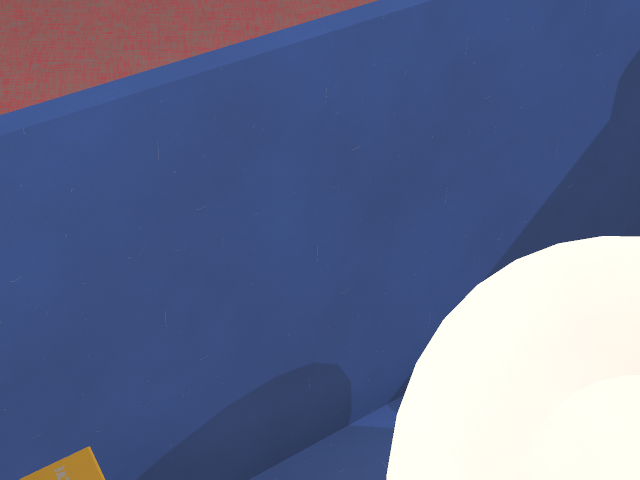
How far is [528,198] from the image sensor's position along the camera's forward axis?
1.843 ft

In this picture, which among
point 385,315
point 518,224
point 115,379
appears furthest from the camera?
point 518,224

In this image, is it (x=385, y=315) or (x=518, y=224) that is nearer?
(x=385, y=315)

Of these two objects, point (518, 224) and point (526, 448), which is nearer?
point (526, 448)

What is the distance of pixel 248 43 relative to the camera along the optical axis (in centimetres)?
40.9

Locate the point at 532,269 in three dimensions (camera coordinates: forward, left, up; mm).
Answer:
(473, -87, -12)

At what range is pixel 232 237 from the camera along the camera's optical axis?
1.446ft

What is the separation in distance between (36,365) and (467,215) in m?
0.218

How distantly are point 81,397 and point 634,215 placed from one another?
344mm

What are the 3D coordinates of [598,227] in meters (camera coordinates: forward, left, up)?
(0.621, -0.150, 0.007)

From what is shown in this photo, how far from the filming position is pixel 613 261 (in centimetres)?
49.1

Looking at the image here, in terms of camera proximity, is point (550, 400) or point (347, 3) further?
point (347, 3)

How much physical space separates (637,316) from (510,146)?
3.83 inches

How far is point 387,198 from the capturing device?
49.0cm

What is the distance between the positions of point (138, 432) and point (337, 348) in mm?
104

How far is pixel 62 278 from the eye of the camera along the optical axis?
0.396 meters

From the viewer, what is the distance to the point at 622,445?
466 millimetres

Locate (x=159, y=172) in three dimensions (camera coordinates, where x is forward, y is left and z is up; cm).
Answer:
(40.0, 5.6, 2.3)

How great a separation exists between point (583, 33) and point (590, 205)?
0.114m

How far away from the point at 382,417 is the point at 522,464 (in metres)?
0.128

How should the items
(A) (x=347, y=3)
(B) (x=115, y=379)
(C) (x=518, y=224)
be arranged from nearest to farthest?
1. (B) (x=115, y=379)
2. (C) (x=518, y=224)
3. (A) (x=347, y=3)

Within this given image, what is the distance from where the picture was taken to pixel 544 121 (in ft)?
1.761

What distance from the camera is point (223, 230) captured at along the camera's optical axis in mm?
436
